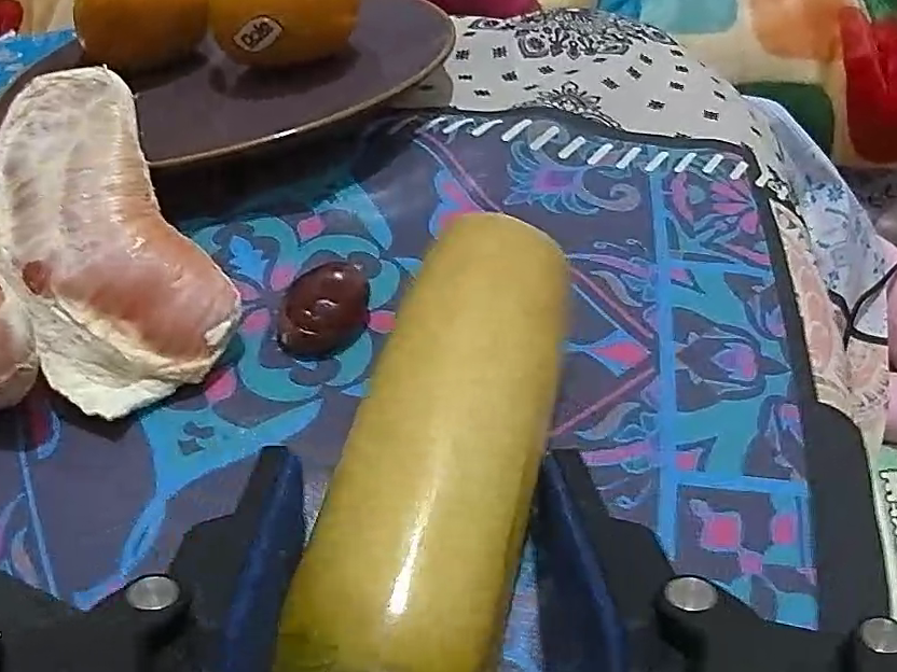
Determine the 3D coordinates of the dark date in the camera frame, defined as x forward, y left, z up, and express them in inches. 6.2, 0.9, 0.0
